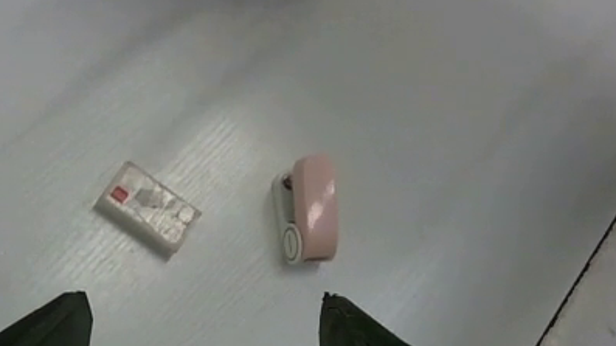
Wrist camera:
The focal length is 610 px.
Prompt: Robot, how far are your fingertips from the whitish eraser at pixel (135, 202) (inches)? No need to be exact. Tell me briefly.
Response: Estimated at 8 inches.

